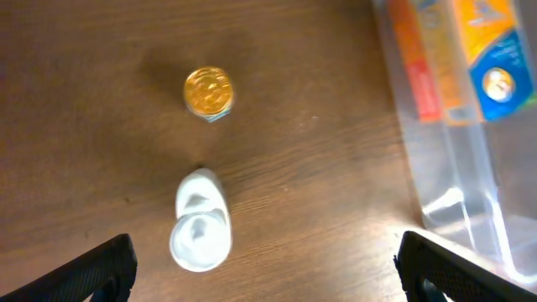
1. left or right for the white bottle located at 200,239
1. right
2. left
2
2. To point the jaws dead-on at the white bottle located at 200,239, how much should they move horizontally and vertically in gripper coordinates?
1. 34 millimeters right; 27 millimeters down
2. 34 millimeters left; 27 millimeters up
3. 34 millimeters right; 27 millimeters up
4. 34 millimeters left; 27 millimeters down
4
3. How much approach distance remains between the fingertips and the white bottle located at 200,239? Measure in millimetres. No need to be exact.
32 millimeters
